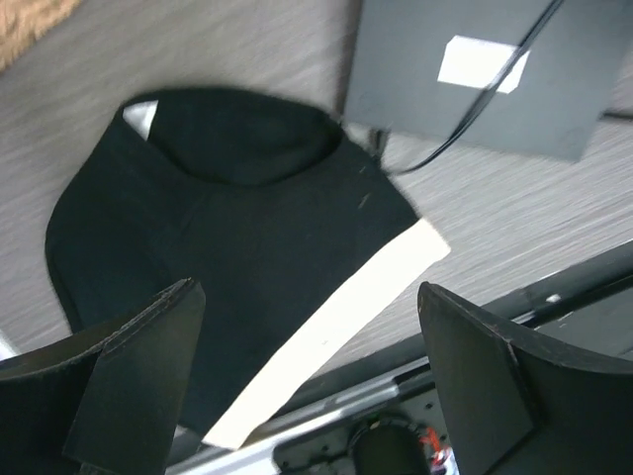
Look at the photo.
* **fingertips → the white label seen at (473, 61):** 17.6 centimetres
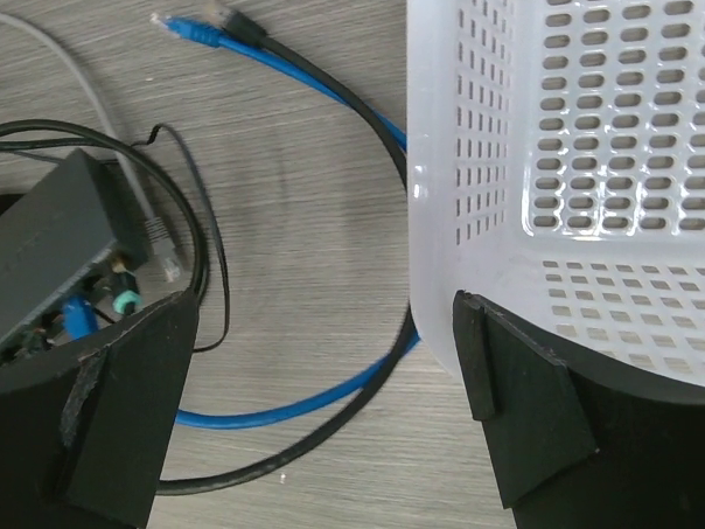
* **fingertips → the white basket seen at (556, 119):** 15.7 centimetres
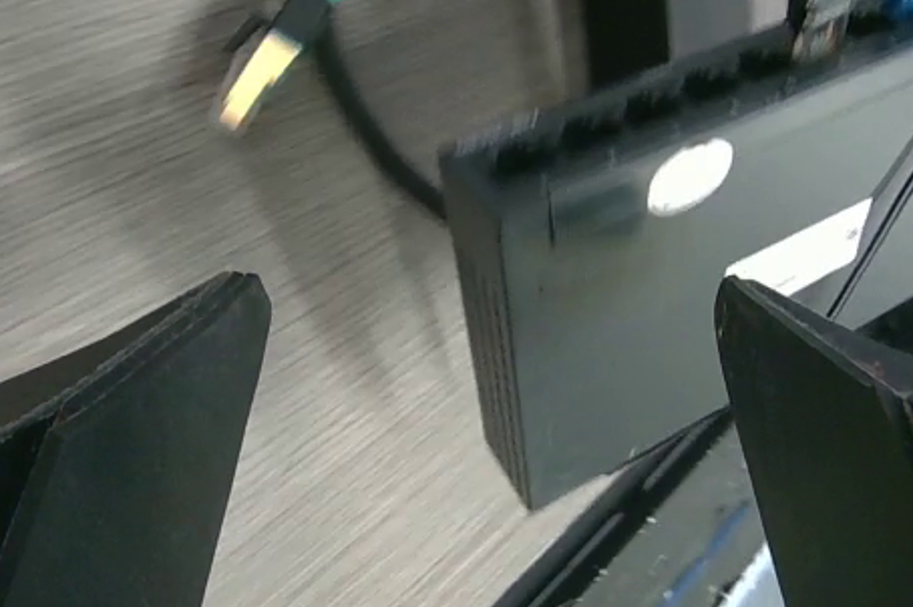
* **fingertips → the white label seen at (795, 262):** 8.3 centimetres
